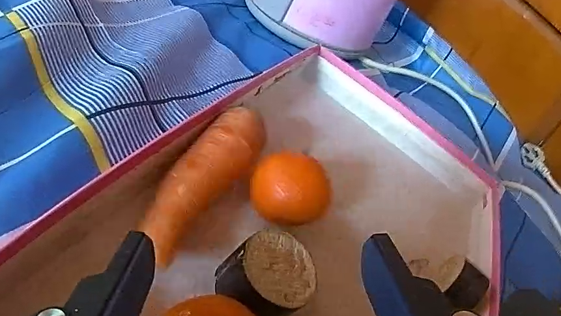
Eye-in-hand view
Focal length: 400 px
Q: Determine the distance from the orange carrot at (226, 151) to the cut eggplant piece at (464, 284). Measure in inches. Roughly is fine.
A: approximately 6 inches
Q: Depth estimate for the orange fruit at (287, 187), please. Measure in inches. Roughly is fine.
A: approximately 7 inches
